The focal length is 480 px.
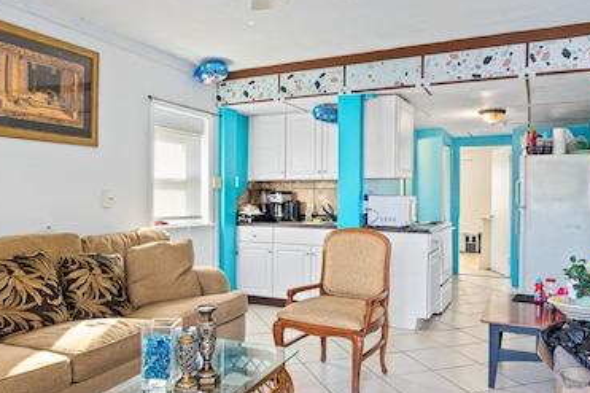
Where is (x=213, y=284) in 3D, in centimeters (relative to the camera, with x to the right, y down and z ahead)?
(-62, 68, 371)

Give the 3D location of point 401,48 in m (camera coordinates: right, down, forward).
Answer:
(0.95, -1.31, 4.27)

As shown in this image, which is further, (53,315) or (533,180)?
(533,180)

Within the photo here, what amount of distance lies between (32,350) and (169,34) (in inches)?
104

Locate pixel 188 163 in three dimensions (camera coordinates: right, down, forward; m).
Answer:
(-1.09, -0.34, 4.98)

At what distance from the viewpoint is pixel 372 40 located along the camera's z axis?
160 inches

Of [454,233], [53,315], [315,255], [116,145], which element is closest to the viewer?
[53,315]

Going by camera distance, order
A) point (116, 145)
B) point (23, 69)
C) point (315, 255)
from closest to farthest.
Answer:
1. point (23, 69)
2. point (116, 145)
3. point (315, 255)

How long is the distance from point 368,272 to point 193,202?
7.73 feet

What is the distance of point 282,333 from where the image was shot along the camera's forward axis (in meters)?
2.96

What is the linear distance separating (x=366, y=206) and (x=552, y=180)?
173cm

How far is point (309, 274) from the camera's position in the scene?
16.1ft

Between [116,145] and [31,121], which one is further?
[116,145]

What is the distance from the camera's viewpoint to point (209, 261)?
5.11 m

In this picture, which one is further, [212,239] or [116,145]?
[212,239]

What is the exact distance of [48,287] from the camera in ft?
9.08

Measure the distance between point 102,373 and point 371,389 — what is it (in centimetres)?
154

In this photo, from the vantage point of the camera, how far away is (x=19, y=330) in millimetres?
2554

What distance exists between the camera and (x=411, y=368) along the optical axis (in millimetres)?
3269

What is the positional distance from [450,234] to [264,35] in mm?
3372

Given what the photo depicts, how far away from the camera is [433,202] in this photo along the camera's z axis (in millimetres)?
6511

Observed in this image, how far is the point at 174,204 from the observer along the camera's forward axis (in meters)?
4.79

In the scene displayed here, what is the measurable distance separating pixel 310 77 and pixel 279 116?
904mm
